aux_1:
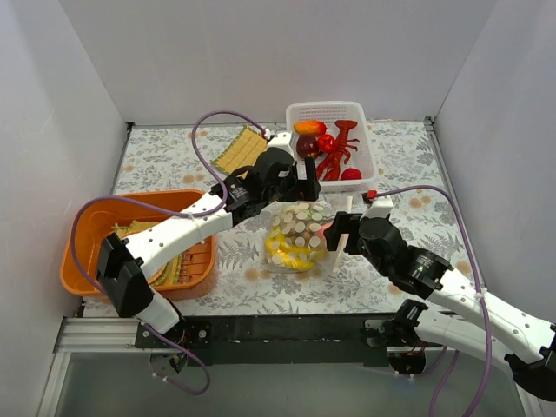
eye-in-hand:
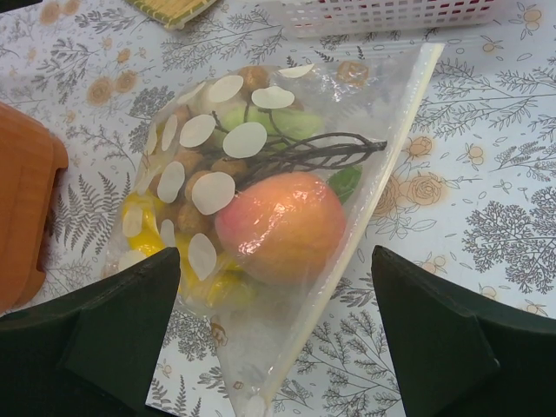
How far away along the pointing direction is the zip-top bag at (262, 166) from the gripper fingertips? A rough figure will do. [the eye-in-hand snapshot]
Approximately 75mm.

